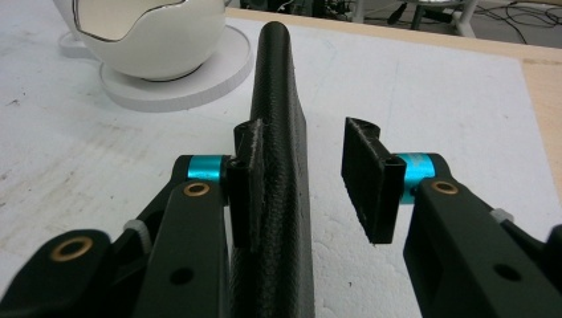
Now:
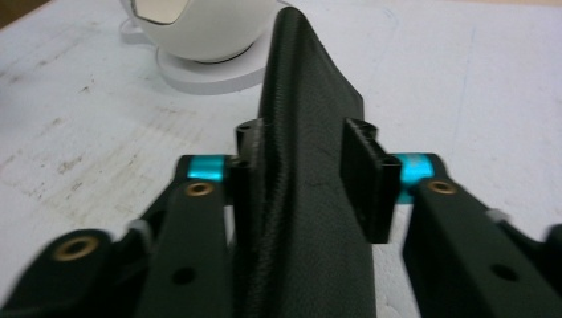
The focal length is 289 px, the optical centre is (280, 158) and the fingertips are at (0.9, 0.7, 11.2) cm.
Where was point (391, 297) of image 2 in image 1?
[328, 299]
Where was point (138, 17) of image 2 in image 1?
[81, 32]
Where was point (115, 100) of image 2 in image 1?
[51, 114]
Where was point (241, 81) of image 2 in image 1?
[189, 100]
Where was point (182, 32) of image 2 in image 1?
[130, 48]
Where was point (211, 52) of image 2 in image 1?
[160, 69]
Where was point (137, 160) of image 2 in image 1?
[74, 178]
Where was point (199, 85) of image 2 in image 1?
[145, 102]
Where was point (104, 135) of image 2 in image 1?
[35, 151]
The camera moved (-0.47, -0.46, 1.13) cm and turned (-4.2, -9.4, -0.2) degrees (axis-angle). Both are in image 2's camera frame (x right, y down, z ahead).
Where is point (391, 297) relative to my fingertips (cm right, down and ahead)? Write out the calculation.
Same point in image 1: (328, 299)
Lens distortion: small
Without the rotation = (328, 299) rotated by (4.2, 9.4, 0.2) degrees = (376, 279)
Parallax in y = 279 - 297 = -18 px
Pixels from centre = 279 - 158 = 121 px
Depth = (focal length · move down - pixels from centre · move ahead) / parallax = (289 · (-0.46) - 121 · 1.13) / (-18) = (-132.94 - 136.73) / (-18) = -269.67 / (-18) = 15.0 cm
Right of the camera = (x - centre x) · depth / focal length = (391 - 280) · 15.0 / 289 = 5.8 cm
Down from the camera = (y - centre y) · depth / focal length = (297 - 158) · 15.0 / 289 = 7.2 cm
From the fingertips = (right, down, depth) - fingertips = (5.8, 7.2, 15.0) - (0.9, 0.7, 11.2) = (4.9, 6.5, 3.8) cm
Between the fingers? no
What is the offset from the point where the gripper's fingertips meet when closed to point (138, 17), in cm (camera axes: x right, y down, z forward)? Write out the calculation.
Same point in image 1: (81, 32)
Lens distortion: small
Without the rotation = (81, 32) rotated by (4.2, 9.4, 0.2) degrees = (140, 18)
Parallax in x = 140 - 138 = 2 px, too small to triangulate
Estimated depth ≈ 24.1 cm
Right of the camera ≈ -12.0 cm
Down from the camera ≈ -11.9 cm
From the fingertips = (right, down, depth) - fingertips = (-12.0, -11.9, 24.1) - (0.9, 0.7, 11.2) = (-12.9, -12.6, 12.9) cm
Between the fingers? no
